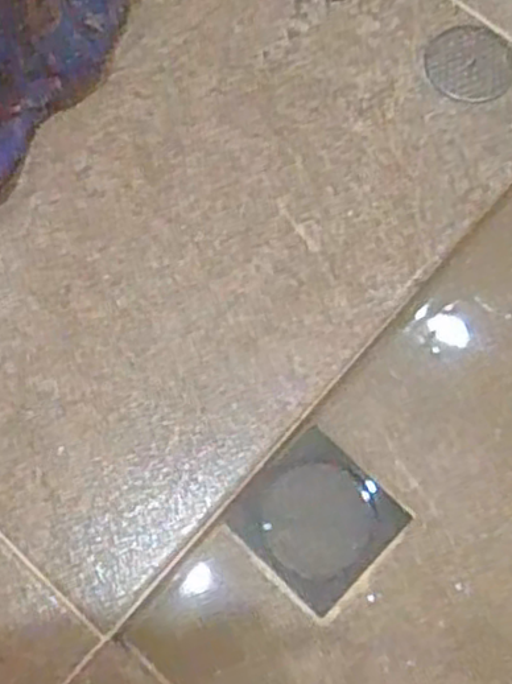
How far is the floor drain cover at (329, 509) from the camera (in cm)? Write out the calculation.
Endpoints: (262, 469), (369, 568)
Physical span: about 10.5 cm
Apparent span = sqrt((369 - 262)^2 + (568 - 469)^2) = 146 px
Focal length: about 870 px
Distance from the camera = focal length * physical span / apparent span = 870 * 10.5 / 146 = 62.6 cm
